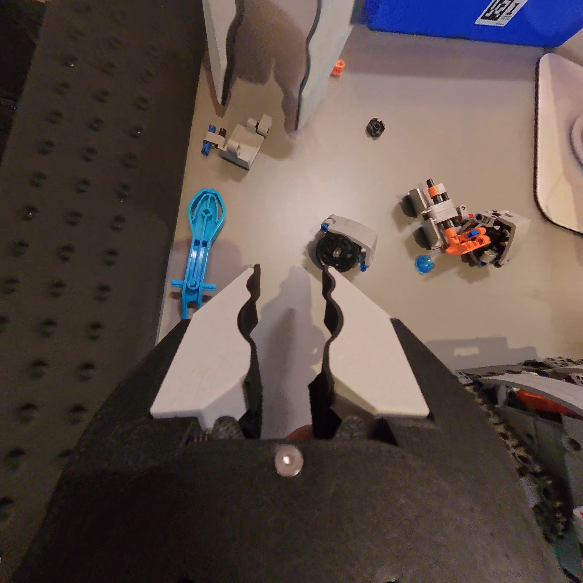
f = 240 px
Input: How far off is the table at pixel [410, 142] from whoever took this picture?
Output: 23.6 cm
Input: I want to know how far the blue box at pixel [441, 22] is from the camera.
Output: 25.0 cm
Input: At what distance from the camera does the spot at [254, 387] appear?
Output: 7.5 cm
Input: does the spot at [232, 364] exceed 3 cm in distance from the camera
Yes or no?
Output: Yes
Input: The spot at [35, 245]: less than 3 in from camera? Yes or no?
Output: No
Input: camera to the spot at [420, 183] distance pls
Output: 23.0 cm
